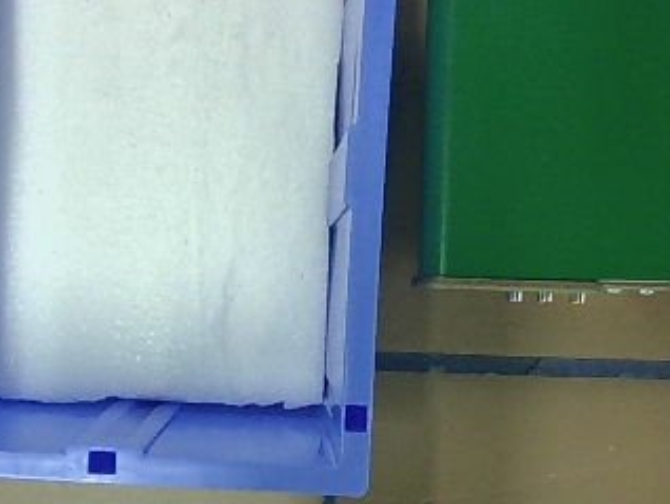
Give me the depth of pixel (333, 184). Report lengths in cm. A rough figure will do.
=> 47 centimetres.
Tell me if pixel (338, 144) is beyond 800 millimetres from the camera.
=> No.
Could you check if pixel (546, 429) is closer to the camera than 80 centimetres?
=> Yes.
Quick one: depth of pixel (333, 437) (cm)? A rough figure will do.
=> 40 centimetres.
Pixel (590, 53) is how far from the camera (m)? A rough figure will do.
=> 0.46 metres.
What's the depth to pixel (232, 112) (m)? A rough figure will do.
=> 0.49 metres.
